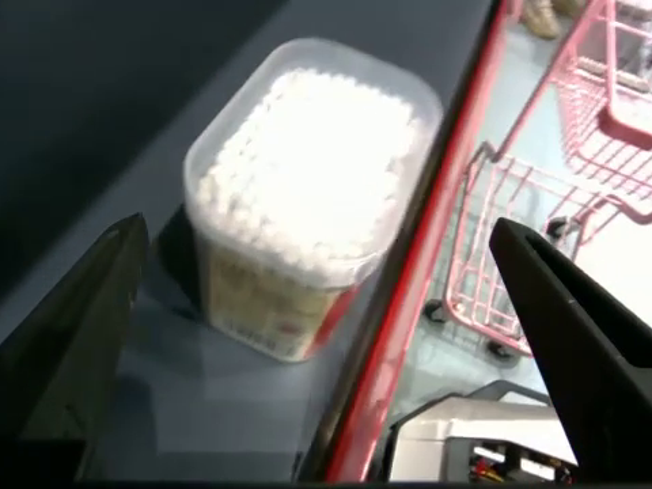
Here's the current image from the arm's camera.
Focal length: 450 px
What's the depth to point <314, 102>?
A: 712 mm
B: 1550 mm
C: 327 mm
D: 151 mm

D

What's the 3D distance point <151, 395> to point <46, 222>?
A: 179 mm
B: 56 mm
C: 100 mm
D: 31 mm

C

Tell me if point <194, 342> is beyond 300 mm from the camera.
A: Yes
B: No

B

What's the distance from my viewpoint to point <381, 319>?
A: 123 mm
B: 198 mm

B

